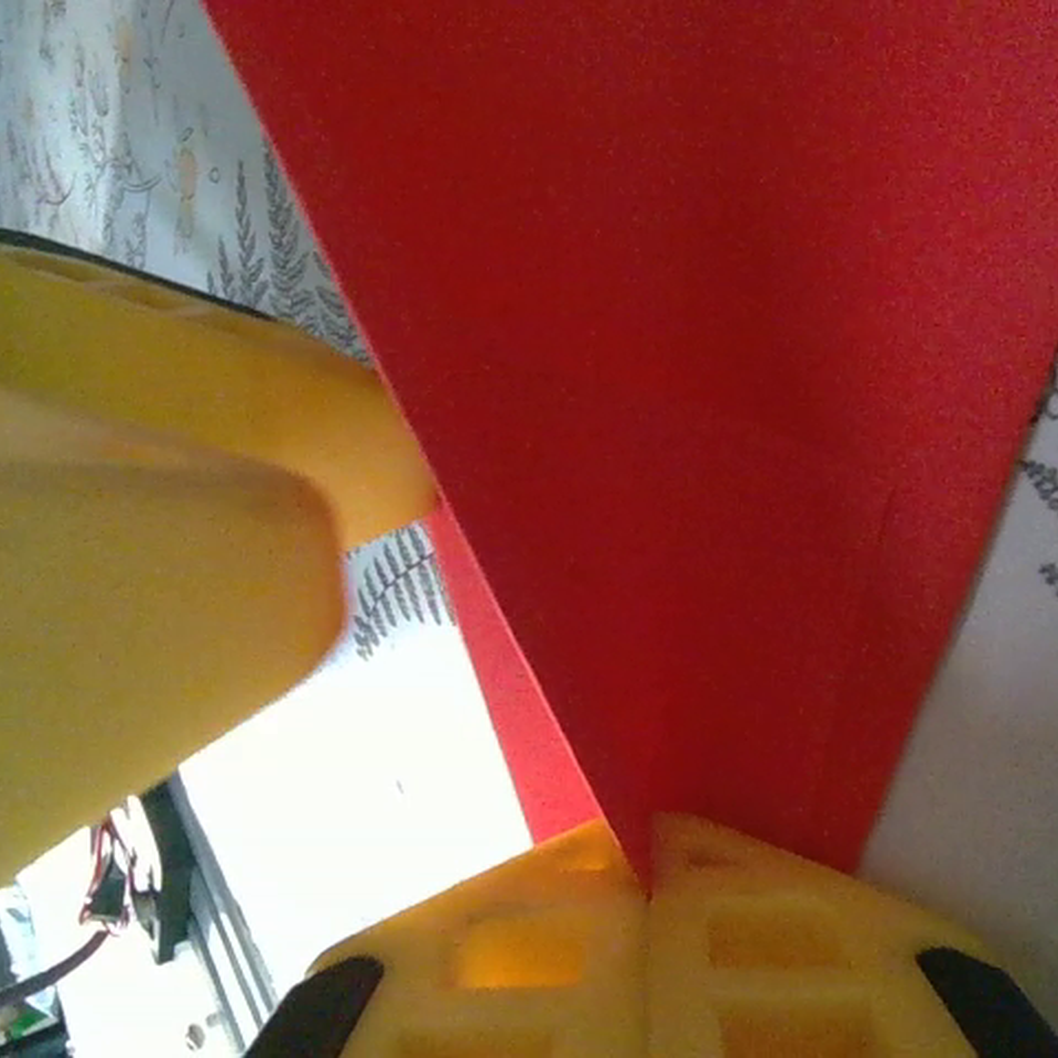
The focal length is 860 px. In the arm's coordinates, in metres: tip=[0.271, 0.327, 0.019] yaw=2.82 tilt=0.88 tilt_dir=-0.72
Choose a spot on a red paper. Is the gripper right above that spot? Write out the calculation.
Red paper: pixel (710, 281)
Going straight down, the gripper lands at: (695, 833)
Error right in the image ≈ 0.009 m
Error up in the image ≈ 0.059 m
Image right, in the arm's axes = (cos(yaw), sin(yaw)) = (cos(2.82), sin(2.82)) = (-0.949, 0.316)
Image up, in the arm's axes = (-sin(yaw), cos(yaw)) = (-0.316, -0.949)
Move = error right · image right + error up · image up = 0.009 · (-0.949, 0.316) + 0.059 · (-0.316, -0.949) = (-0.027, -0.053) m
New position = tip + move = (0.271, 0.327) + (-0.027, -0.053) = (0.244, 0.274) m
Length of the move = √((-0.027)² + (-0.053)²) = 0.059 m
Lined up (within 0.02 m)? 0.059 ≥ 0.02, so no
